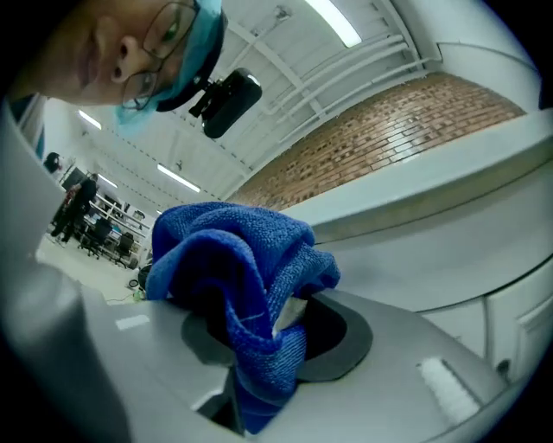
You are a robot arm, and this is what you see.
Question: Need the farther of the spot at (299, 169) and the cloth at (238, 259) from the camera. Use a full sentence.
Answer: When the spot at (299, 169) and the cloth at (238, 259) are compared by camera distance, the farther is the spot at (299, 169).

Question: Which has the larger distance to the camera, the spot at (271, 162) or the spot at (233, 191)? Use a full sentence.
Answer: Between the spot at (271, 162) and the spot at (233, 191), the object deeper in the scene is the spot at (233, 191).

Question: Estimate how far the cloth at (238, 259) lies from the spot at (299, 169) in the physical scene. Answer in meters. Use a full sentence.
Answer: In the real scene, the spot at (299, 169) and the cloth at (238, 259) are separated by 1.32 metres, point to point.

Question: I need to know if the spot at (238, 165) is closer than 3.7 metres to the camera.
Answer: Yes

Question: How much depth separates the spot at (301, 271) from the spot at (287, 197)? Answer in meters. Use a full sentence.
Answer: The depth of the spot at (287, 197) exceeds that of the spot at (301, 271) by 1.10 metres.

